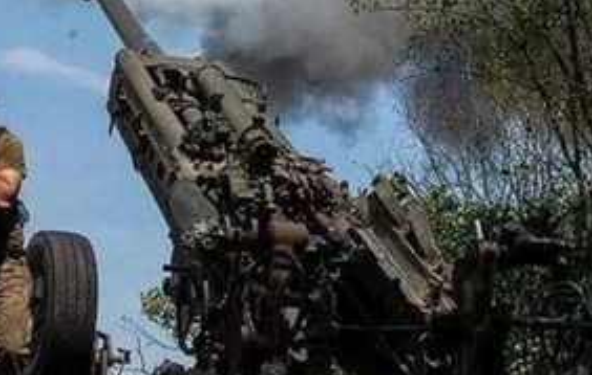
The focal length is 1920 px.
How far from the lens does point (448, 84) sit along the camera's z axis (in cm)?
1614

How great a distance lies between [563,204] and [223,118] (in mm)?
4479

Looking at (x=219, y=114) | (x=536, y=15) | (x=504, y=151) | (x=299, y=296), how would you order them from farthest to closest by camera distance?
(x=504, y=151) → (x=536, y=15) → (x=219, y=114) → (x=299, y=296)

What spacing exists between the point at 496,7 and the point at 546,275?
7.65ft

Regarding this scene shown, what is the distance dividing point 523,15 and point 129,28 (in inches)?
130

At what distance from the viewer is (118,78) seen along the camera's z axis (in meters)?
10.7

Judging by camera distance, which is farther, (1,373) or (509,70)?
(509,70)

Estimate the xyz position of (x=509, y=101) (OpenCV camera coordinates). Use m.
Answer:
(1.63, -0.66, 14.76)

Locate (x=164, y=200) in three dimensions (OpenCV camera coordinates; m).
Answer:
(-0.67, 0.06, 9.75)

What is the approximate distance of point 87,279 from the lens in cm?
843

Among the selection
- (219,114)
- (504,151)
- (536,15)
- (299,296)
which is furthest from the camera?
(504,151)

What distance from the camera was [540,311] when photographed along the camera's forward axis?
12.0 m

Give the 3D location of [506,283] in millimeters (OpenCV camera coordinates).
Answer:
(1343, 614, 12342)

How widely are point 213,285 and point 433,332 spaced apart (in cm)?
103

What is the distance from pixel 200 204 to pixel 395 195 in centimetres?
94

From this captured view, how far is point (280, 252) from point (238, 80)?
8.22 feet

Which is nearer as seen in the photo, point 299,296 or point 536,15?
point 299,296

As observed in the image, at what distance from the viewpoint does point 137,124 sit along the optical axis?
34.1ft

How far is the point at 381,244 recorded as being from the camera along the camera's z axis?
8.83 m

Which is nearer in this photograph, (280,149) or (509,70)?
(280,149)

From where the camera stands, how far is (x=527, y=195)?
47.4 feet

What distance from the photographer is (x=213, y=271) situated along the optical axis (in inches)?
342

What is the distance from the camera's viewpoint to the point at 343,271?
28.7 feet
